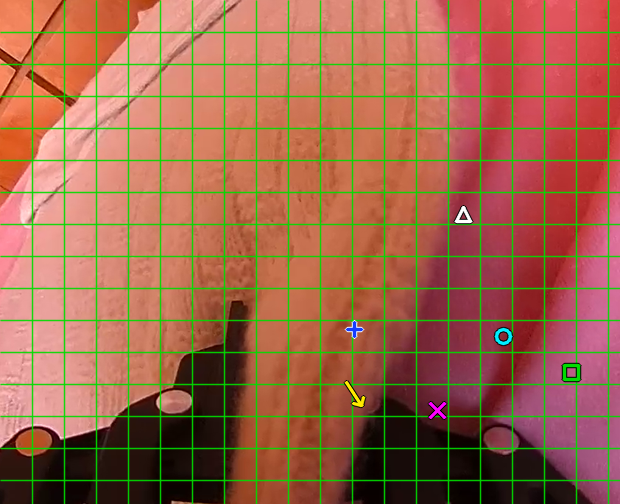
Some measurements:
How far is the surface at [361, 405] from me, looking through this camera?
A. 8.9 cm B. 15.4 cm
A
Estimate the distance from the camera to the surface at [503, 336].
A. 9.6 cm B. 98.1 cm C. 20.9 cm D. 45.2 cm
A
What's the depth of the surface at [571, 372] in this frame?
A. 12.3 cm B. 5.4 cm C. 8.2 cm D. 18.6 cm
C
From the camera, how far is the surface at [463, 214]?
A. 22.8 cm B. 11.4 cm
B
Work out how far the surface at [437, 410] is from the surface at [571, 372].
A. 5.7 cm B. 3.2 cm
B
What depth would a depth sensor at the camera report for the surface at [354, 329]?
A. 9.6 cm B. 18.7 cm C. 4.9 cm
A
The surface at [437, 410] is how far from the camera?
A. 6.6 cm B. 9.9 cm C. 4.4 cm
B
